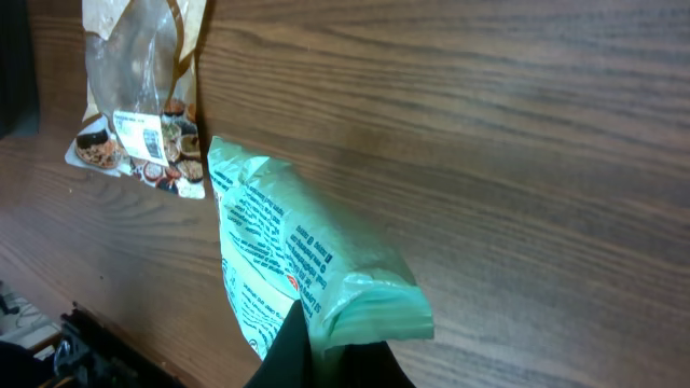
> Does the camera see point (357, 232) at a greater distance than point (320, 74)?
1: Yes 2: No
2
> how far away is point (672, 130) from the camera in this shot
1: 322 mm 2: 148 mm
2
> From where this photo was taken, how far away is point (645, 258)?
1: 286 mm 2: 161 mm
2
